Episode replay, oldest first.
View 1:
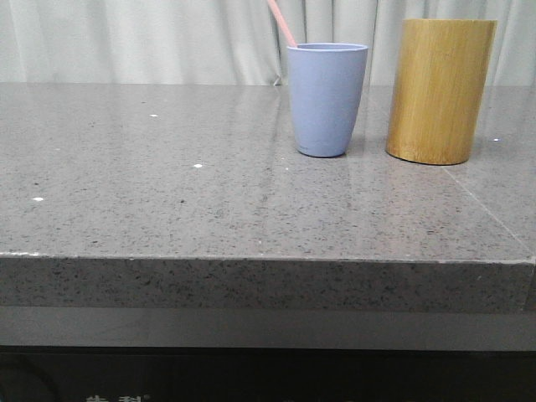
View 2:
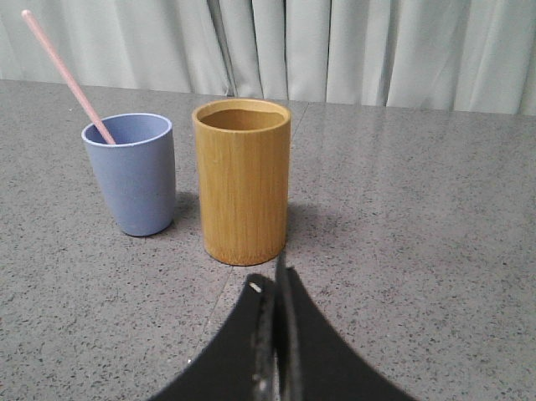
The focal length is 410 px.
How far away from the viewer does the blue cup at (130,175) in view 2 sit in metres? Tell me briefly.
It's roughly 0.364 m from the lens.

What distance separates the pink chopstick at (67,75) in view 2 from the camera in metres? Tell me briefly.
Looks like 0.368 m.

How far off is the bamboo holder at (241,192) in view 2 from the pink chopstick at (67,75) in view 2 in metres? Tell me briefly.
~0.190 m

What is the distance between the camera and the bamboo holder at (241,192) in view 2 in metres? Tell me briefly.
I'd estimate 0.332 m.

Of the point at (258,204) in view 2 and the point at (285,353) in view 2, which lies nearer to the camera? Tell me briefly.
The point at (285,353) in view 2 is nearer.

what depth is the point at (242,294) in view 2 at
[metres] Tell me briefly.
Roughly 0.099 m from the viewpoint.

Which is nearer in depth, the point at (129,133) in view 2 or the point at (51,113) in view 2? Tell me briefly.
It's the point at (129,133) in view 2.

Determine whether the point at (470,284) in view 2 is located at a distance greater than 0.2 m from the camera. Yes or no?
yes

